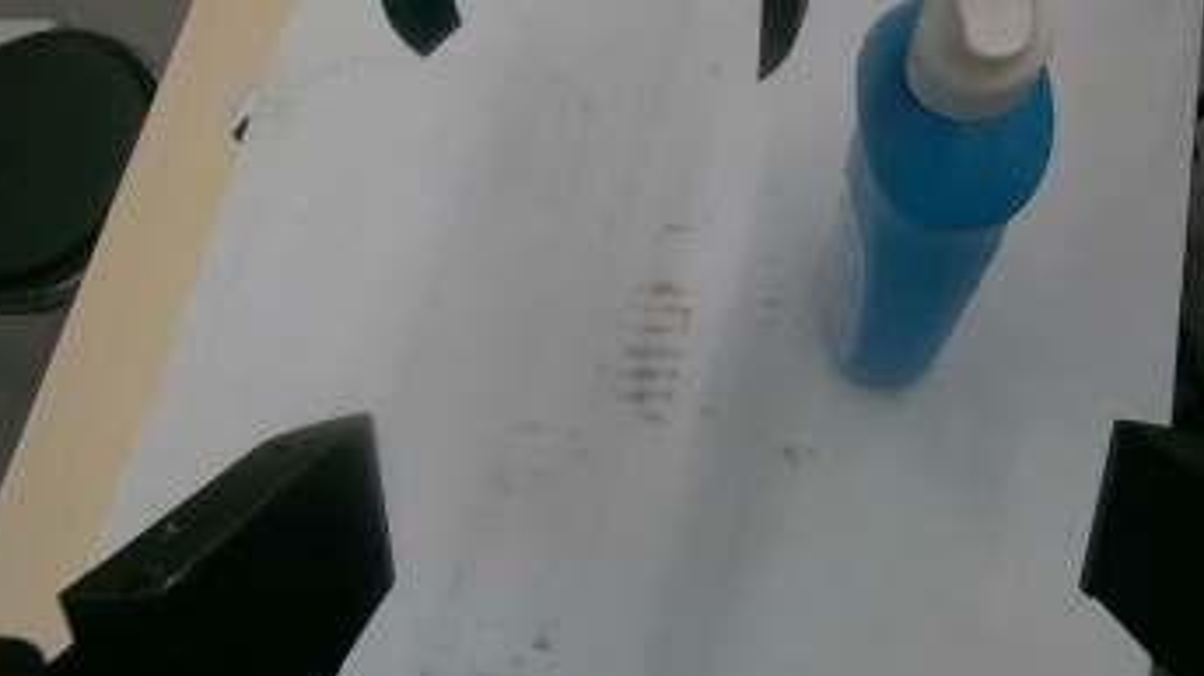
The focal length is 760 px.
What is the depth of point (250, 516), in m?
0.07
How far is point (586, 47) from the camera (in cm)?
42.5
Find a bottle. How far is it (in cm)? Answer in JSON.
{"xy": [953, 134], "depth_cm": 19.6}
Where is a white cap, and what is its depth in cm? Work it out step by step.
Location: (981, 43)
Endpoints: (908, 61), (1044, 61)
Apparent span = 1044 - 908 = 136 px
True span ≈ 3.1 cm
Distance = focal length · true span / apparent span = 760 · 3.1 / 136 = 17.3 cm
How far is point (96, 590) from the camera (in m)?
0.06
